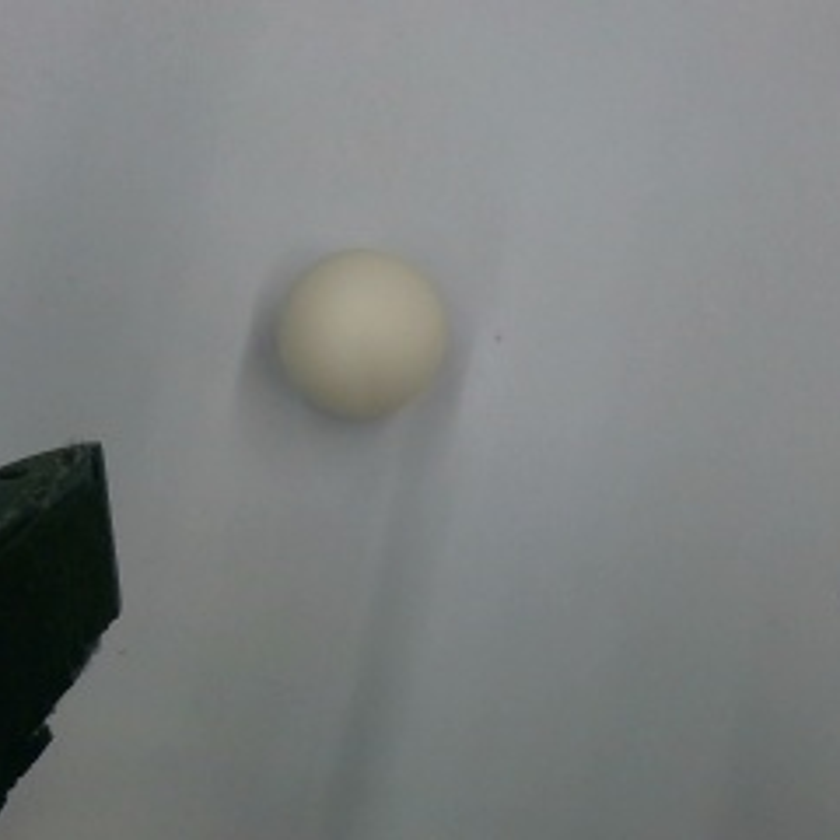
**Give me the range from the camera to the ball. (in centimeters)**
17.0 cm

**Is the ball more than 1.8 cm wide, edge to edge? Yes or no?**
yes

